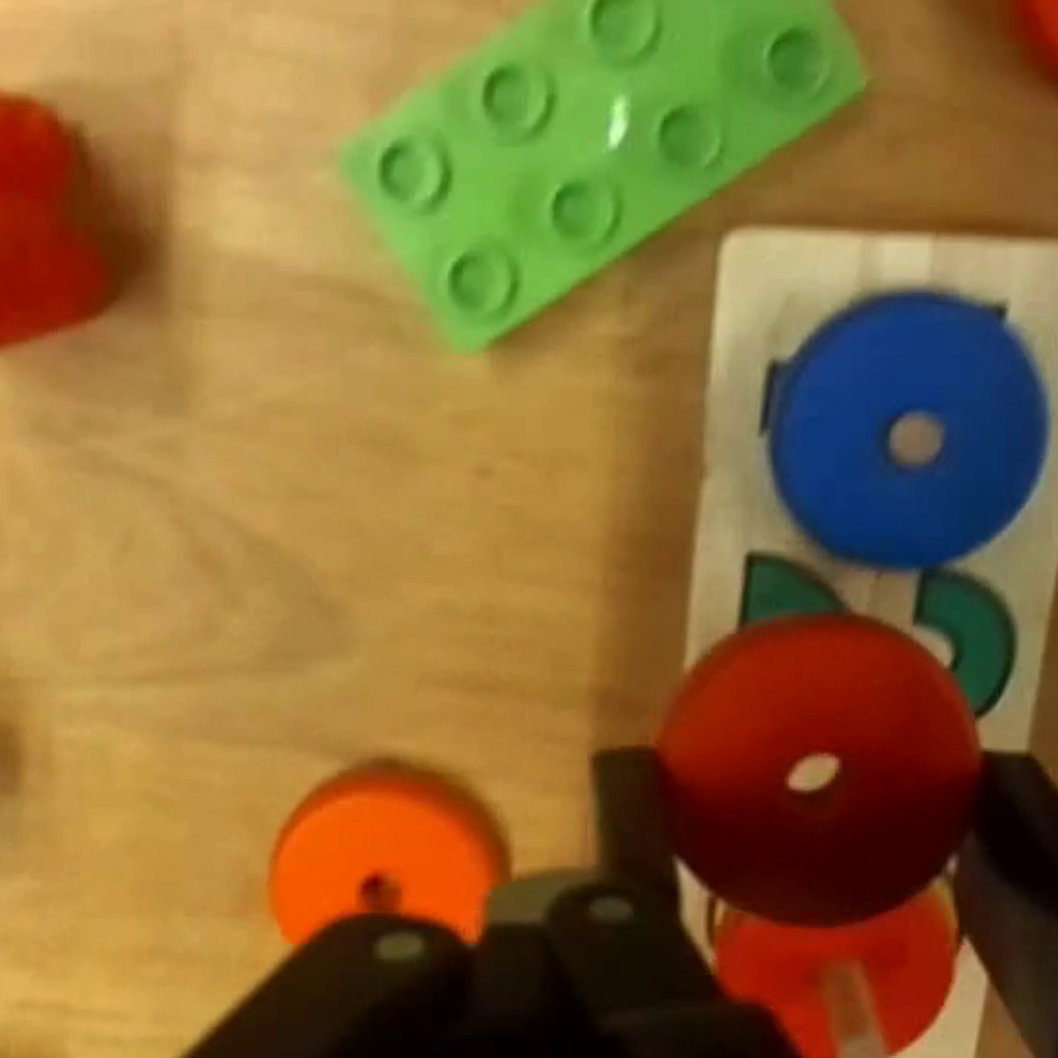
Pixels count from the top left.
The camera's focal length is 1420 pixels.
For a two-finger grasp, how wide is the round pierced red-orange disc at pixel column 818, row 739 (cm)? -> 3.6 cm
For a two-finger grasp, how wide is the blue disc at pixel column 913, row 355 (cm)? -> 3.8 cm
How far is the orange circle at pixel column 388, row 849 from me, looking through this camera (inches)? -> 9.1 in
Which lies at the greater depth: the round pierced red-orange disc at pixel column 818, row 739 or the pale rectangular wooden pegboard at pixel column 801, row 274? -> The pale rectangular wooden pegboard
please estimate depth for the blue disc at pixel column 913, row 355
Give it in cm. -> 19.3 cm
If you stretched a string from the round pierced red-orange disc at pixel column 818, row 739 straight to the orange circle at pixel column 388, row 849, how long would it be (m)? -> 0.095 m
